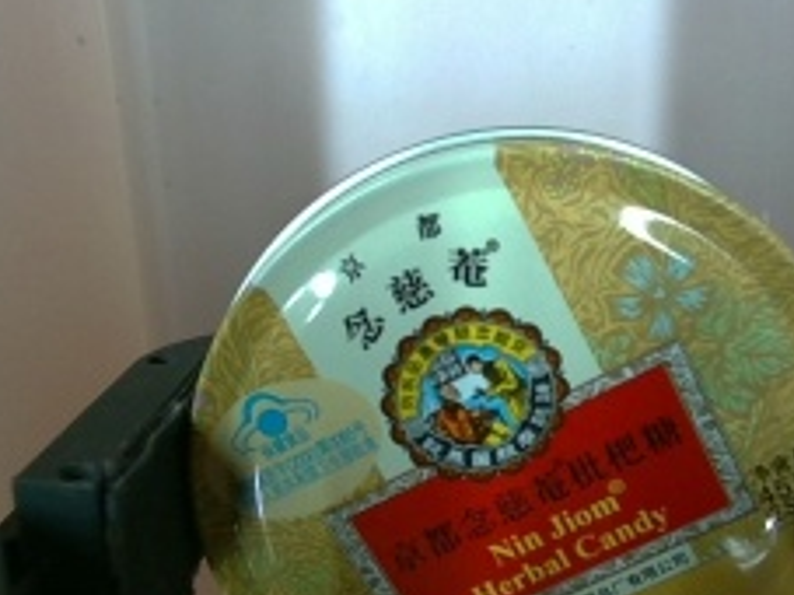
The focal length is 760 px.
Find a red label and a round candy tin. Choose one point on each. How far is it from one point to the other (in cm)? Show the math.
Red label: pixel (477, 544), depth ≈ 7.0 cm
Round candy tin: pixel (526, 470), depth ≈ 6.9 cm
Gap across the image ≈ 0.8 cm
Depth gap = 7.0 - 6.9 = 0.1 cm
Total distance = √(gap across the image² + depth gap²) = √(0.8² + 0.1²) = 0.8 cm
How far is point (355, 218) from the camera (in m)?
0.064
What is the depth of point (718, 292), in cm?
6.5
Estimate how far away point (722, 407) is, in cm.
6.7
